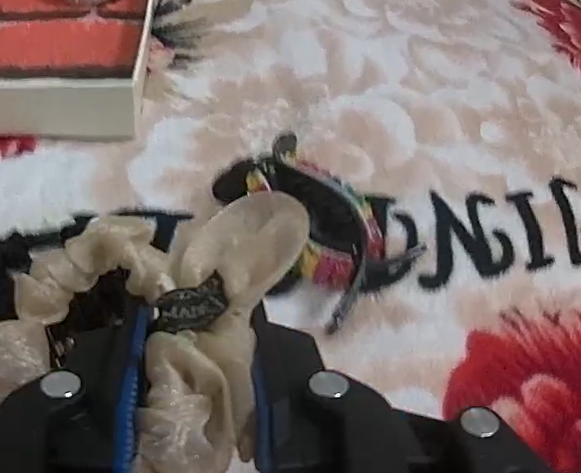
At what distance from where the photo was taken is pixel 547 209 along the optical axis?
0.797 ft

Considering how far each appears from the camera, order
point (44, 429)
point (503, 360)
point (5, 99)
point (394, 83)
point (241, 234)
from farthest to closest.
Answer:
point (394, 83) → point (5, 99) → point (503, 360) → point (241, 234) → point (44, 429)

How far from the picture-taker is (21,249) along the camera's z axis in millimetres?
175

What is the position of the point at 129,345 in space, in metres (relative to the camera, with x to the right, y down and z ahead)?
(-0.028, 0.021, 0.087)

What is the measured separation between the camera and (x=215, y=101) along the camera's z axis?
0.270 metres

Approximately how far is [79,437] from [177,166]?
180 millimetres

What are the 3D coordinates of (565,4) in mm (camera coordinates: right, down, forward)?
(332, -243, 472)

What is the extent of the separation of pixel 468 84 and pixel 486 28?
4.07 inches

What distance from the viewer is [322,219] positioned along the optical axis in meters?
0.198

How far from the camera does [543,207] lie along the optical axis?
0.243m

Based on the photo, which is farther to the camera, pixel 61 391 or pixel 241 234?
pixel 241 234

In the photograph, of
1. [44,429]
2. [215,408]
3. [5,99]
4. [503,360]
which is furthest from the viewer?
[5,99]

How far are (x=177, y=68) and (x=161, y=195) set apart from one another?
0.107 m

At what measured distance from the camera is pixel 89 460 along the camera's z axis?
0.212 ft

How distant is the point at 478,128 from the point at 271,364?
0.239 metres

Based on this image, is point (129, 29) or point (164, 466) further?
point (129, 29)

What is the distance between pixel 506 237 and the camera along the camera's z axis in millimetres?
226

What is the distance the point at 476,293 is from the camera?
20.4 cm

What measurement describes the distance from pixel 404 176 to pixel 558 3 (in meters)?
0.402

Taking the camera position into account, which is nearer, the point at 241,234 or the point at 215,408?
the point at 215,408

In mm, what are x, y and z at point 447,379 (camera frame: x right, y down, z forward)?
(59, 54, 175)

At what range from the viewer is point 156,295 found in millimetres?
101

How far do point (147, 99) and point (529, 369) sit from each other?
0.235m
